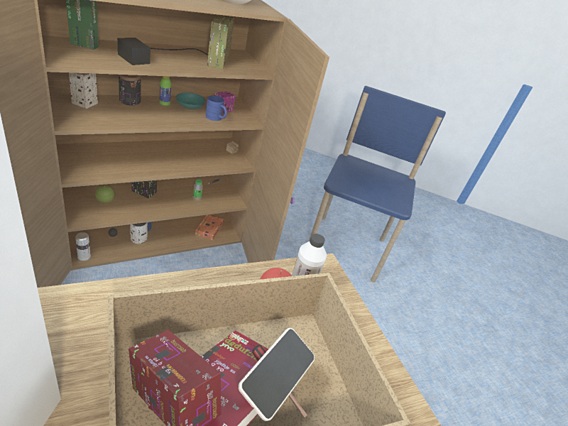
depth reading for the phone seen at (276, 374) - 64 cm
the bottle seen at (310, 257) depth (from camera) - 86 cm
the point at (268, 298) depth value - 79 cm
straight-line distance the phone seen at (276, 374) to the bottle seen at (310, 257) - 28 cm
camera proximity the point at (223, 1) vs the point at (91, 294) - The point at (91, 294)
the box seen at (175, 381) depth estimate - 53 cm
